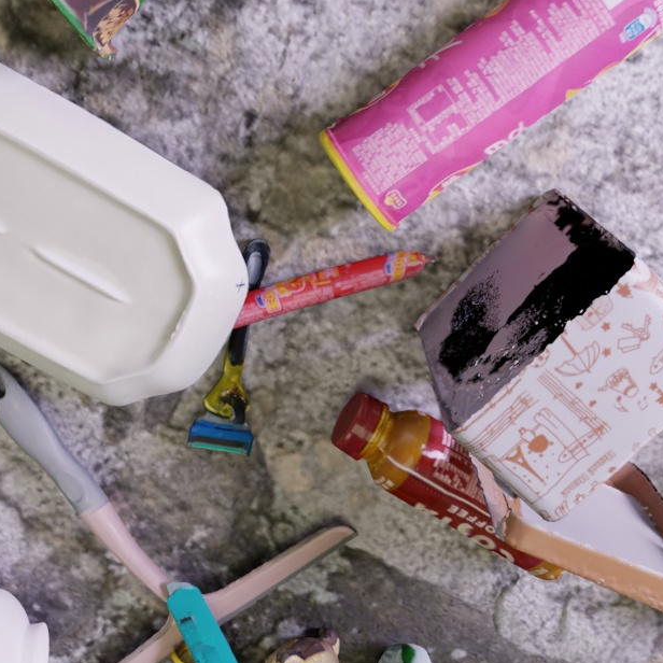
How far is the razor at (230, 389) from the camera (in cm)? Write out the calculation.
Edge pixels: (260, 240), (217, 450)
Physical size across the line of sight ≈ 13.8 cm
Size in pixels = √((260 - 217)² + (450 - 240)²) = 214 px
Focal length ≈ 990 px
Depth = focal length · physical size / size in pixels = 990 · 13.8 / 214 = 63.8 cm
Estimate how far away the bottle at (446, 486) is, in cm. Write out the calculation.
Edge pixels: (331, 432), (563, 571)
Physical size across the line of sight ≈ 17.6 cm
Size in pixels = √((563 - 331)² + (571 - 432)²) = 270 px
Depth = focal length · physical size / size in pixels = 990 · 17.6 / 270 = 64.5 cm
